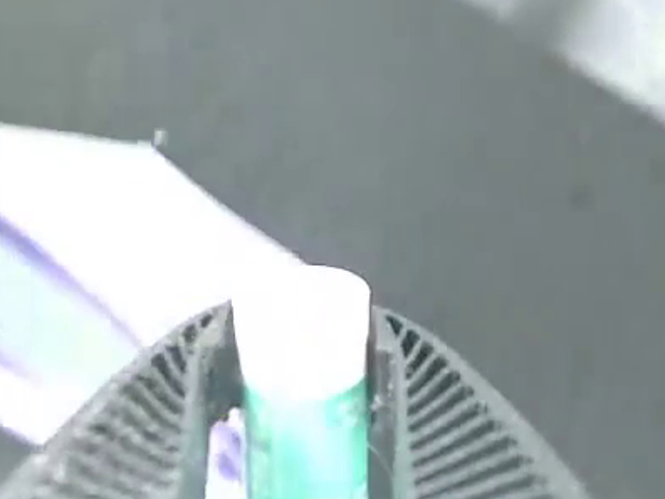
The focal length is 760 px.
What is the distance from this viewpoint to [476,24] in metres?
0.429

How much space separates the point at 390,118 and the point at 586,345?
15.0cm

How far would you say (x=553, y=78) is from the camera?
415 mm

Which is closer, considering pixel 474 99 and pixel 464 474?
pixel 464 474

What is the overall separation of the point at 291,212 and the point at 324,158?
35mm

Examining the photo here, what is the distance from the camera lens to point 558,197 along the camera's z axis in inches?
15.22

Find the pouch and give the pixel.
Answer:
[2,264]

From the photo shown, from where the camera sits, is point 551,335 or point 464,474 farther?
point 551,335

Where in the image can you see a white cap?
(303, 326)

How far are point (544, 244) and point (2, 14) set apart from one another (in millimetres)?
315

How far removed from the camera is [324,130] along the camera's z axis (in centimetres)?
39.5

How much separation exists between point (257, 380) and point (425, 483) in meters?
0.038

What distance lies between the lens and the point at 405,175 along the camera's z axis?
0.387 metres

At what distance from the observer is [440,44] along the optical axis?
422 mm

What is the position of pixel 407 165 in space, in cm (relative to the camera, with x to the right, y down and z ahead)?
(3.9, -4.3, 39.0)

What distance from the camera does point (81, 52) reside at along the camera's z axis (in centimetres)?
40.7

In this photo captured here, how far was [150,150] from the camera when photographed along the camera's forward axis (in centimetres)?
38.7

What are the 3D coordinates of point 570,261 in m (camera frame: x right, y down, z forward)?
(0.116, 0.006, 0.373)
